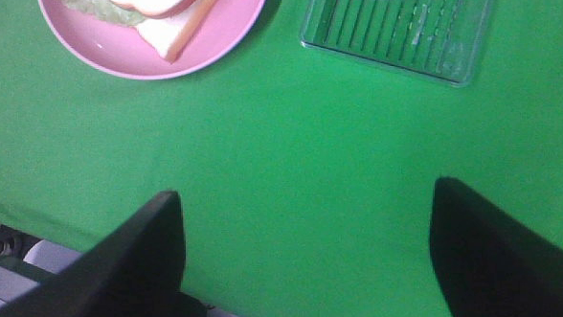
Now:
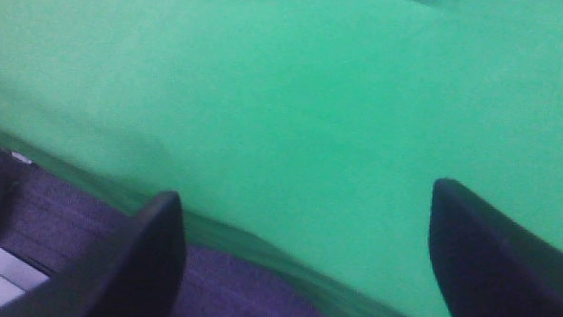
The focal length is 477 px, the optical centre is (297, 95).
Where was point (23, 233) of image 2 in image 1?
hidden
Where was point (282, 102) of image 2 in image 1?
[306, 216]
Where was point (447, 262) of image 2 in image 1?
on the gripper
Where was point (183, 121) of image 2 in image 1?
[215, 245]
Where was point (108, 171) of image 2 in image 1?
hidden
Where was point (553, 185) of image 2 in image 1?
out of view
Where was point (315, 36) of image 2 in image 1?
[329, 137]
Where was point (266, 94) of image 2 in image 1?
[289, 208]
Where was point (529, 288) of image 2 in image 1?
on the gripper
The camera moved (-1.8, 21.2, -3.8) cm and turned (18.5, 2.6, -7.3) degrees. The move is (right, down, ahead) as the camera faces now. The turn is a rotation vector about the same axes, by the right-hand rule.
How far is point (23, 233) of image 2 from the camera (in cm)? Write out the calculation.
In image 1: hidden, so can't triangulate
Estimated depth ~ 129.2 cm
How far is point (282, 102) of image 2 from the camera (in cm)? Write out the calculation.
In image 1: (306, 216)
Lens distortion: small
With the camera's turn undone = (306, 216) rotated by (-18.5, -2.6, 7.3) degrees = (255, 400)
Shift in y = 400 - 102 = 298 px
Pixels from centre = 400 - 95 = 305 px
Depth = (focal length * move down - pixels from centre * move ahead) / shift = (477 * 21.2 - 305 * (-3.8)) / 298 = (10112.4 - (-1159)) / 298 = 11271.4 / 298 = 37.8 cm
